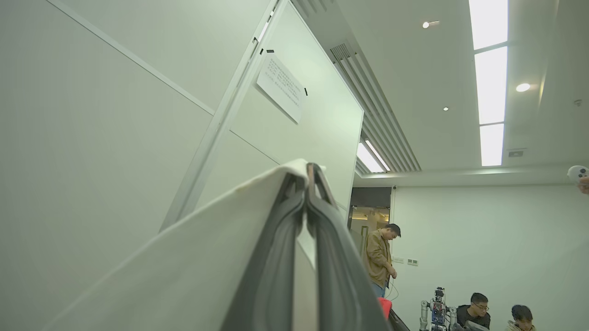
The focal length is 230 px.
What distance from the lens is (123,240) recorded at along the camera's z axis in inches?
20.42

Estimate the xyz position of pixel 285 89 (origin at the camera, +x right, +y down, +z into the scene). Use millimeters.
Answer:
(-38, -309, 1016)

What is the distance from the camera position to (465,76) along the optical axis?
2.154 meters

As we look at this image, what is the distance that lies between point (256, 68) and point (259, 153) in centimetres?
34.2

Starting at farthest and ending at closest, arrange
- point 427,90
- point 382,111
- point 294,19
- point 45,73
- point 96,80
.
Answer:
1. point 382,111
2. point 427,90
3. point 294,19
4. point 96,80
5. point 45,73

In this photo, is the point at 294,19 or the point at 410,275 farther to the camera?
the point at 410,275

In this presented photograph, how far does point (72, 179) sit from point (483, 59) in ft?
9.214

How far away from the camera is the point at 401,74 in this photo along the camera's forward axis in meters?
2.366

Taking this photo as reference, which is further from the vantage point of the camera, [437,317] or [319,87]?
[437,317]

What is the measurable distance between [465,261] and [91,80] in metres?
4.562

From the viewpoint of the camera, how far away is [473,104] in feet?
7.960

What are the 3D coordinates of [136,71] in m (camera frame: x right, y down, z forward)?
(-0.420, -0.230, 0.586)

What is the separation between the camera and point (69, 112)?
472mm

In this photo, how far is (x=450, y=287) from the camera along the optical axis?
10.838 feet

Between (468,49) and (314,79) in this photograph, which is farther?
(468,49)

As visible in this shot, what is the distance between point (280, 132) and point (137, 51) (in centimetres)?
55.3

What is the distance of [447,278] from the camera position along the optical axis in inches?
132.89

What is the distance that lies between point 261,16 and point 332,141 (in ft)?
2.362

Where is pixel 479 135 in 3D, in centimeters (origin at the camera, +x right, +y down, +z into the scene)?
(238.7, -28.6, 281.9)

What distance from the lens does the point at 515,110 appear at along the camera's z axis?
230.6cm

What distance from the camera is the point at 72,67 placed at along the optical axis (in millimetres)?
482

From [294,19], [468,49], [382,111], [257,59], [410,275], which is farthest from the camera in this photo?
[410,275]

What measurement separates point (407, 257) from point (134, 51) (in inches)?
178.00
